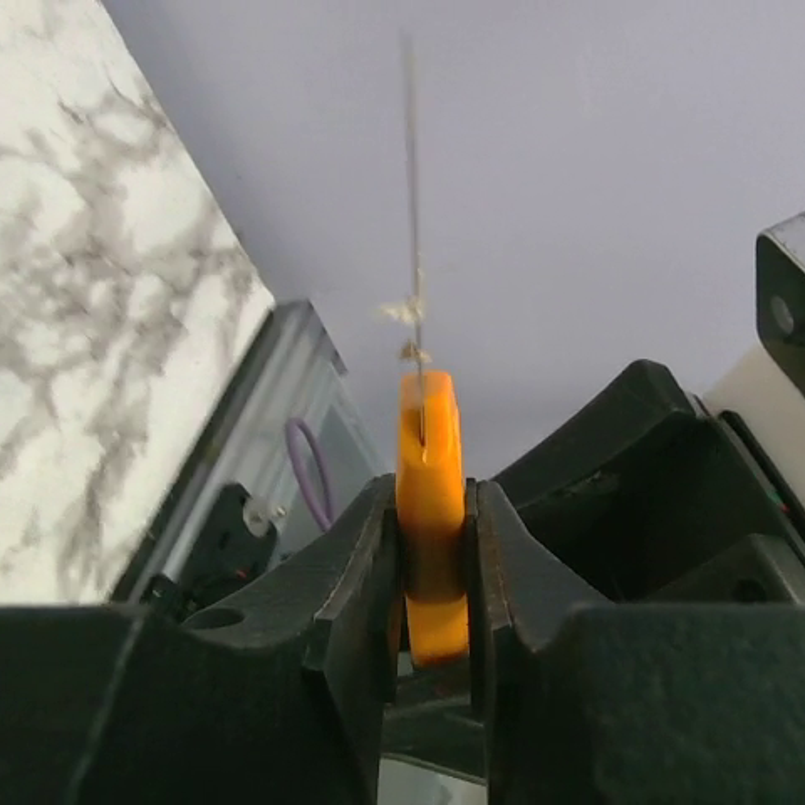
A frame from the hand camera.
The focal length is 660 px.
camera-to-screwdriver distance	4.4in.
